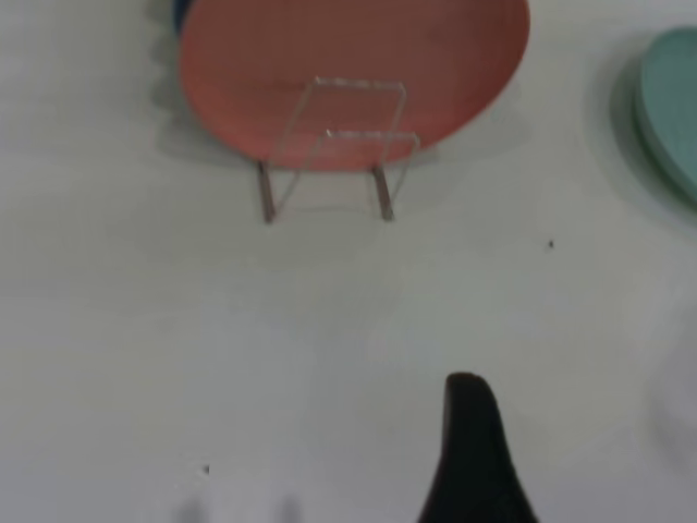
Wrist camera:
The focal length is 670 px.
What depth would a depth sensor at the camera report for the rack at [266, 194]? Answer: roughly 444 millimetres
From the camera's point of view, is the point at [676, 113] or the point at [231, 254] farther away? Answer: the point at [676, 113]
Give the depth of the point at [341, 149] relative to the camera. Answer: roughly 461 millimetres
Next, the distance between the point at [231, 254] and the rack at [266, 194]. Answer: roughly 49 millimetres
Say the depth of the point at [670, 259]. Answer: roughly 516 millimetres
